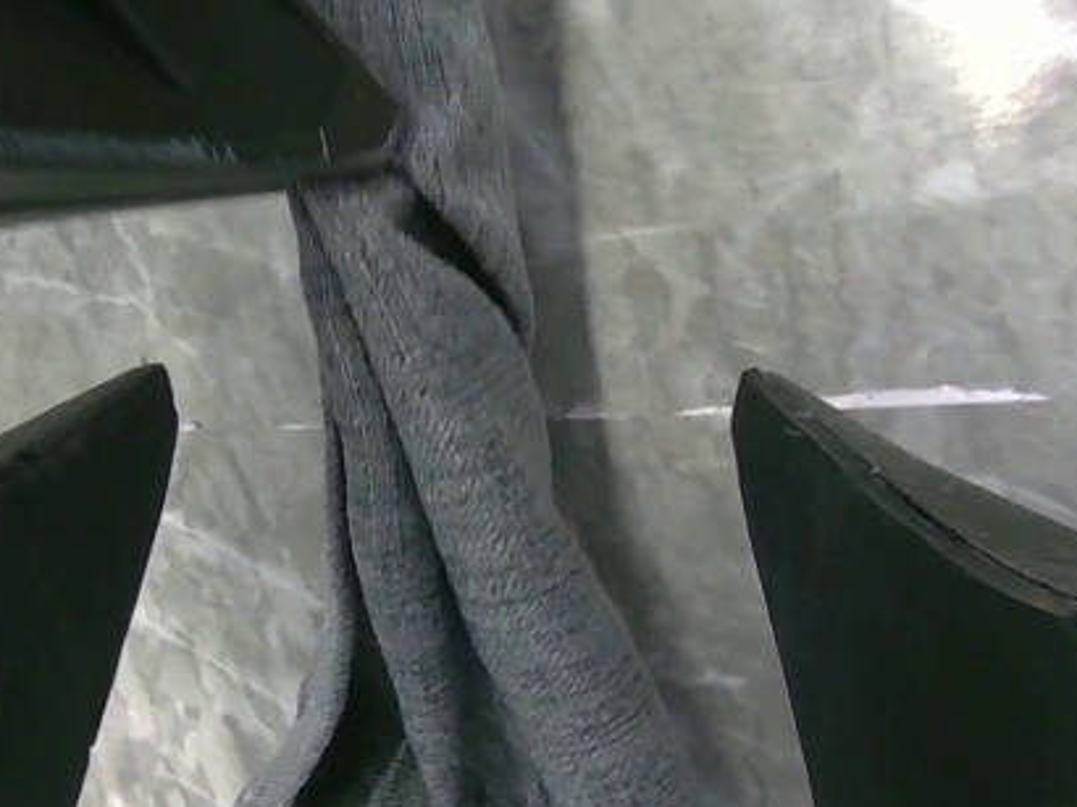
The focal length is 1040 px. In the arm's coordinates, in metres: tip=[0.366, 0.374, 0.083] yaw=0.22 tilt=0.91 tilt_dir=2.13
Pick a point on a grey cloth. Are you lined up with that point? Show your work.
Grey cloth: pixel (484, 745)
Where the gripper would land, going straight down: (448, 395)
Error right in the picture ≈ -0.001 m
Error up in the picture ≈ -0.057 m
Picture right, in the arm's axes = (cos(yaw), sin(yaw)) = (cos(0.22), sin(0.22)) = (0.976, 0.218)
Picture up, in the arm's axes = (-sin(yaw), cos(yaw)) = (-0.218, 0.976)
Move = error right × picture right + error up × picture up = -0.001 × (0.976, 0.218) + (-0.057) × (-0.218, 0.976) = (0.011, -0.056) m
Goal = tip + move = (0.366, 0.374) + (0.011, -0.056) = (0.377, 0.318) m
Length of the move = √(0.011² + (-0.056)²) = 0.057 m
Lined up (within 0.02 m)? 0.057 ≥ 0.02, so no
